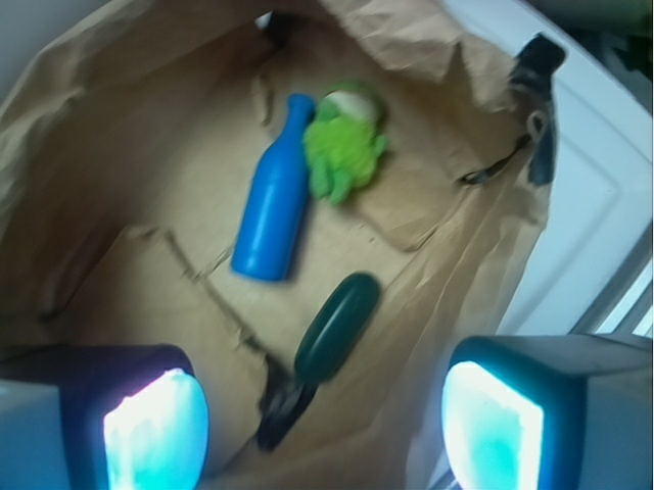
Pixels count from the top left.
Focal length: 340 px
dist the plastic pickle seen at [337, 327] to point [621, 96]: 230 mm
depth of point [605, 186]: 189 mm
